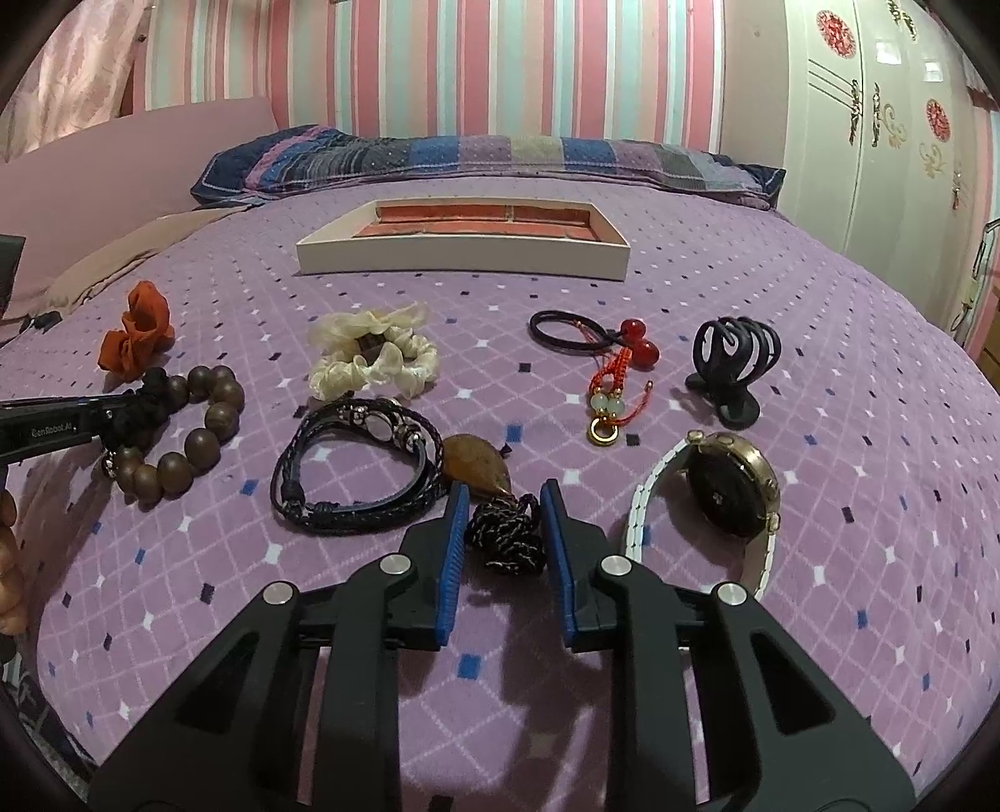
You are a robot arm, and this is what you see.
To reach the white-strapped watch, which way would the brown pendant need to slide across the image, right or left?
=> right
Is the width of the brown pendant smaller than 10 millimeters? (yes/no)
=> no
